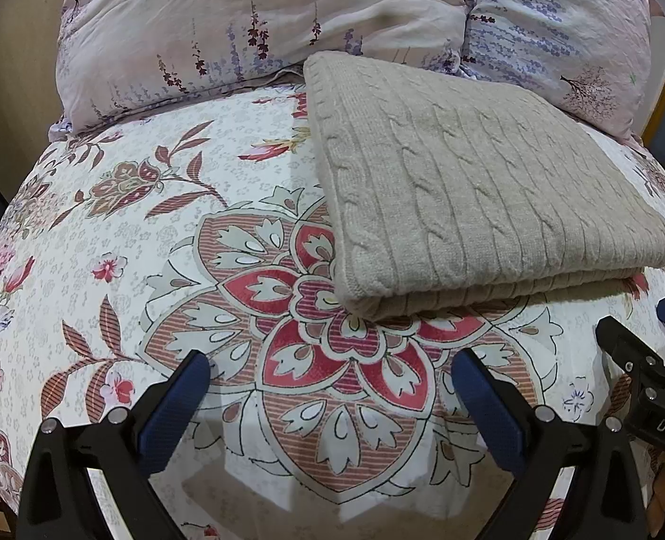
depth check: the surface at column 431, row 406 vs the surface at column 557, row 149, which is farther
Use a full sentence. -> Comparing how far the surface at column 431, row 406 and the surface at column 557, row 149 are from the camera, the farther is the surface at column 557, row 149.
Do you think the surface at column 480, row 463 or the surface at column 216, row 139 is closer to the camera? Use a full sentence. -> The nearer to the camera, of the surface at column 480, row 463 and the surface at column 216, row 139, is the surface at column 480, row 463.
How far away from the viewer does the surface at column 562, row 304 sit? Use a full sentence. -> Relative to the camera, the surface at column 562, row 304 sits at a depth of 0.123 meters.
Which sits further from the lens, the surface at column 310, row 264 or the surface at column 95, row 171? Use a full sentence. -> Checking the surface at column 95, row 171 against the surface at column 310, row 264, the farther from the camera turns out to be the surface at column 95, row 171.
What's the length of the vector from the surface at column 480, row 463 to the surface at column 431, row 406? Use a full sentence. -> A straight line from the surface at column 480, row 463 to the surface at column 431, row 406 would be 0.034 meters long.
